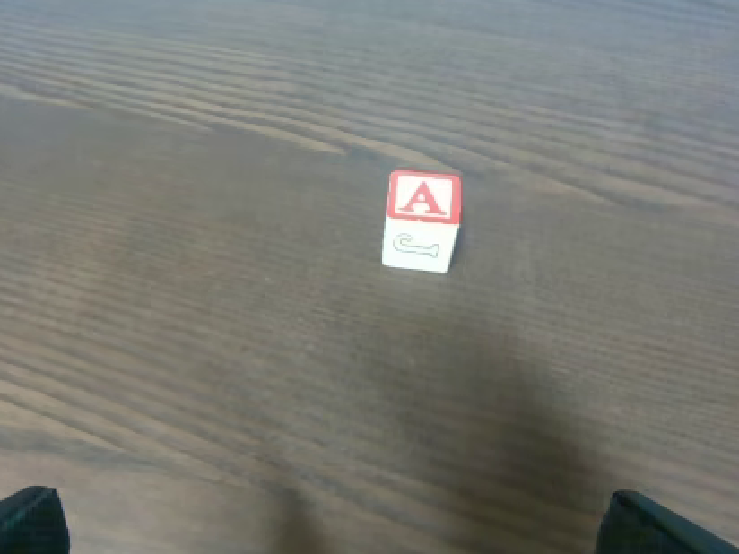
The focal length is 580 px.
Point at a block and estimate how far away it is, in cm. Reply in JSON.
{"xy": [424, 196], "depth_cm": 24.3}
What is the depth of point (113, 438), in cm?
21.6
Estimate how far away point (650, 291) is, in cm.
25.3
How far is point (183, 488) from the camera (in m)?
0.205
